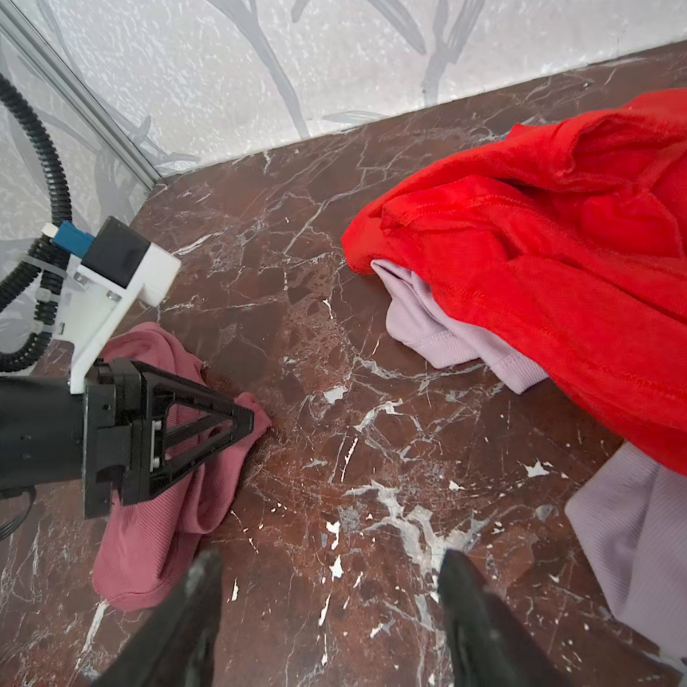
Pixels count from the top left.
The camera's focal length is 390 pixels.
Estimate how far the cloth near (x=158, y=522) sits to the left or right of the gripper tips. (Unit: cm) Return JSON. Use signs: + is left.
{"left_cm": 11.9}
